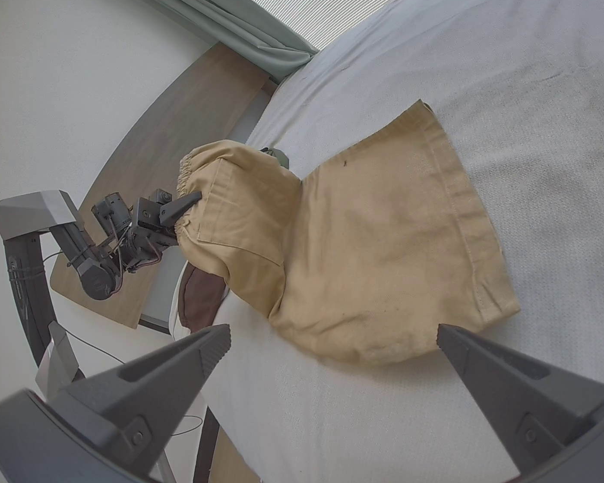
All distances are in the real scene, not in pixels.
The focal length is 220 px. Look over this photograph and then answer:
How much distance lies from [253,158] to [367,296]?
23.4cm

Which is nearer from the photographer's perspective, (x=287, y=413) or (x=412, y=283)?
(x=412, y=283)

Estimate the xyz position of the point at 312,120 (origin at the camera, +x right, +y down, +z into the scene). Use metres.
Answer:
(0.020, -0.285, 0.485)

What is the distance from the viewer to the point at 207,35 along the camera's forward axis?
0.939 metres

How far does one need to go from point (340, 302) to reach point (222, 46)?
4.992 ft

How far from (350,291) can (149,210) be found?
0.904 ft

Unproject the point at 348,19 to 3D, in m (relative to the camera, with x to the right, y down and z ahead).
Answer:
(0.202, -1.136, 0.802)

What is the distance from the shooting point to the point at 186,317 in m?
0.545

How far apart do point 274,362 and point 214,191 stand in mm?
220

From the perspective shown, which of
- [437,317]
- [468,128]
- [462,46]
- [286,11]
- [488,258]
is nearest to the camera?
[488,258]

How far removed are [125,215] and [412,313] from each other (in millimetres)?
410

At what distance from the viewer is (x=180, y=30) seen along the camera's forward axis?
892 mm

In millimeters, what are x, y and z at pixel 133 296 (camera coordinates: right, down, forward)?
(-665, 226, 777)

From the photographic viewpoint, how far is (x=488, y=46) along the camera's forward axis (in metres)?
0.161

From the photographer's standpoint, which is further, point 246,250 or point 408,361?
point 246,250

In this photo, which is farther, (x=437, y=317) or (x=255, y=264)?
(x=255, y=264)

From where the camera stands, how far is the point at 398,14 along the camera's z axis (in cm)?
43.2

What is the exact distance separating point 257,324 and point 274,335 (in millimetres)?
50

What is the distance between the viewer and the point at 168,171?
874 millimetres

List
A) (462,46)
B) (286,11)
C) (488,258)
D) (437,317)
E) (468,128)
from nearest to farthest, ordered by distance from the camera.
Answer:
(488,258)
(437,317)
(468,128)
(462,46)
(286,11)

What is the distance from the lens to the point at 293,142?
0.518 meters

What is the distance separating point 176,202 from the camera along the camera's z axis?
27.7 cm

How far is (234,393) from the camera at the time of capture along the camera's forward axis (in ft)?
0.970
